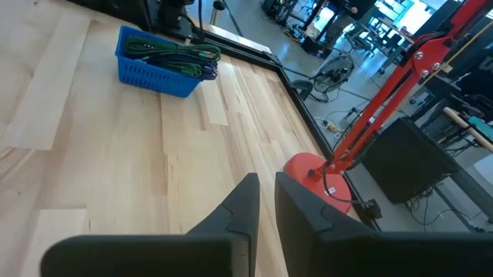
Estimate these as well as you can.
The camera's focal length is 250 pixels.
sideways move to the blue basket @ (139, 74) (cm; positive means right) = -19.0
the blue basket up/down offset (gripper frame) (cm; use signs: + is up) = 1.1
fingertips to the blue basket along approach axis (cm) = 33.9
